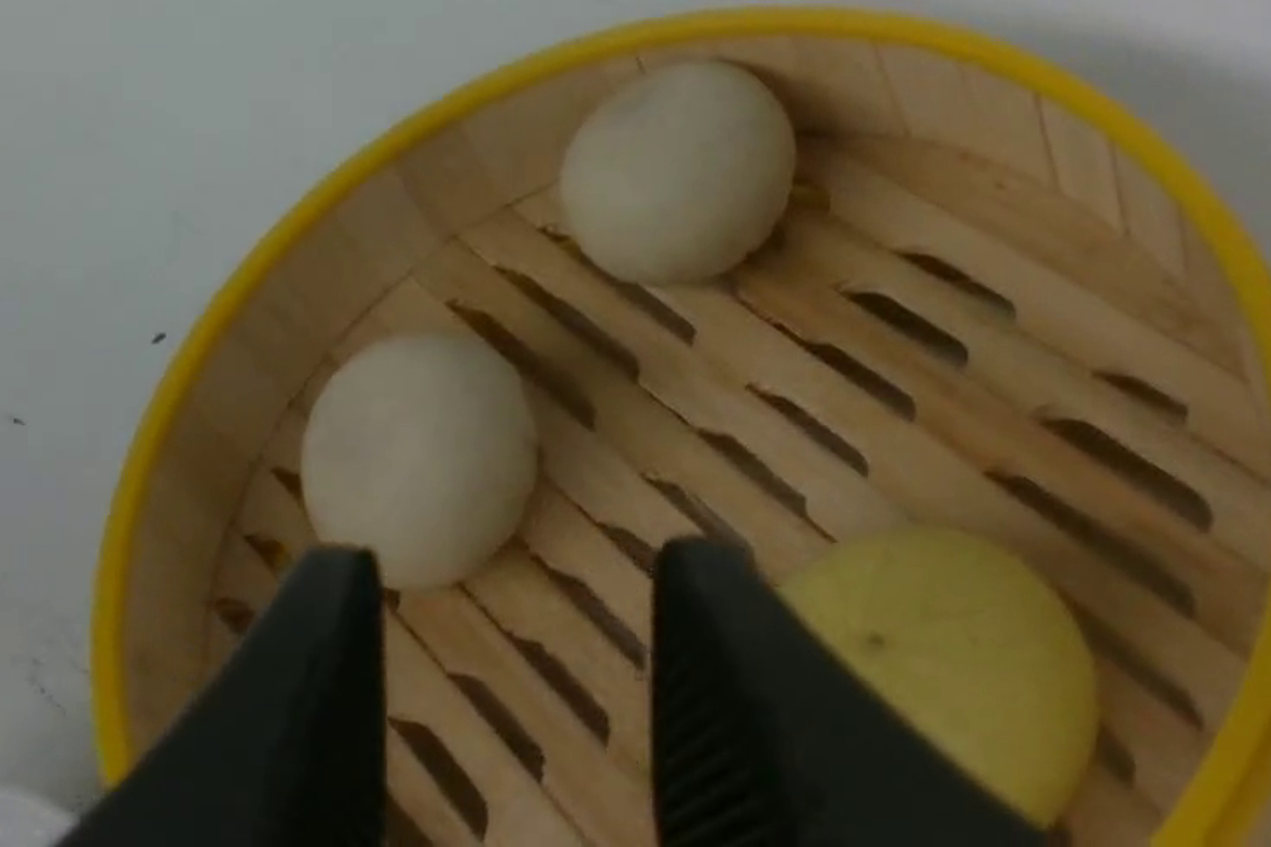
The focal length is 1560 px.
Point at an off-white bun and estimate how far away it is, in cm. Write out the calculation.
Location: (421, 455)
Opposite edges: (323, 386), (520, 521)
Size in pixels = √((520 − 323)² + (521 − 386)²) = 239 px
Physical size ≈ 4.9 cm
Depth = focal length × physical size / size in pixels = 1560 × 4.9 / 239 = 32.0 cm
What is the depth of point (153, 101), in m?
0.528
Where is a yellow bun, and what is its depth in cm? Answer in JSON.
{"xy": [951, 659], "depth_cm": 24.4}
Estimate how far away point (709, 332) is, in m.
0.343
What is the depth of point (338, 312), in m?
0.376
